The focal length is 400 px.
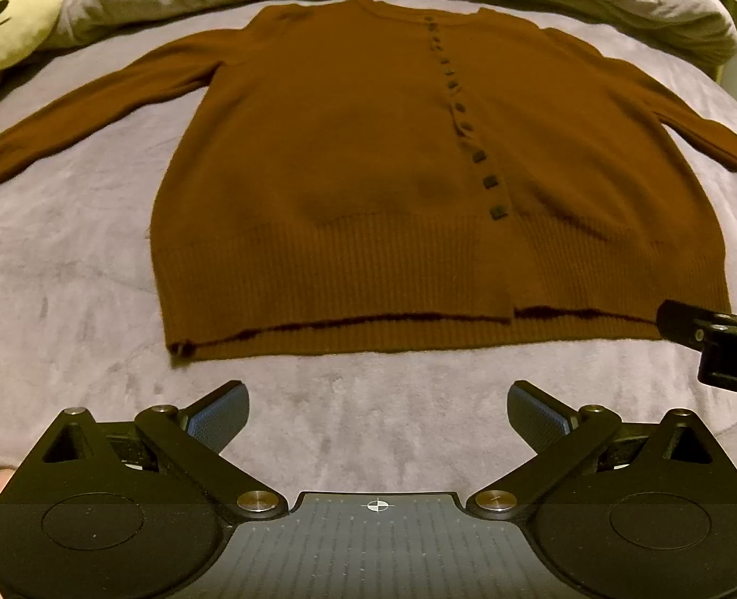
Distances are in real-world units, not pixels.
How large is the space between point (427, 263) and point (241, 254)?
0.112m

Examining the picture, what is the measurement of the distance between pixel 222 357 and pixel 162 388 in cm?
4.2

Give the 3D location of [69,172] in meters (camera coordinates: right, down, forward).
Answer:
(-0.280, -0.115, 0.286)

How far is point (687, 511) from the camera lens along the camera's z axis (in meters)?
0.046

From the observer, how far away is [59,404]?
19.4 centimetres

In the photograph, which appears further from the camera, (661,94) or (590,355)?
(661,94)

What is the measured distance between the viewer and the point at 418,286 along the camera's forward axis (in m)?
0.229

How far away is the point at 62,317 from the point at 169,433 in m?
0.222

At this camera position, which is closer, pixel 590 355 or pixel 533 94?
pixel 590 355

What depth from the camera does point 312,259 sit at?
23.7 cm

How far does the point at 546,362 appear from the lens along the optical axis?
0.221 meters

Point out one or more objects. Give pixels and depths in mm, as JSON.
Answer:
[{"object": "brown cardigan", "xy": [375, 189], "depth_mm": 258}, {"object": "bed", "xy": [52, 281], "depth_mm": 232}]

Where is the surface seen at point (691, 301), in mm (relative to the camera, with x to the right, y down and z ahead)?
(243, 4, 232)

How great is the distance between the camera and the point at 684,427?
6.9 centimetres

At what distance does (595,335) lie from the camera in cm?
22.7

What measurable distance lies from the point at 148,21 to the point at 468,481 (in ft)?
2.517

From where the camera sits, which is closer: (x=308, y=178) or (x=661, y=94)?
(x=308, y=178)

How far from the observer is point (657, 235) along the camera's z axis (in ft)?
0.822
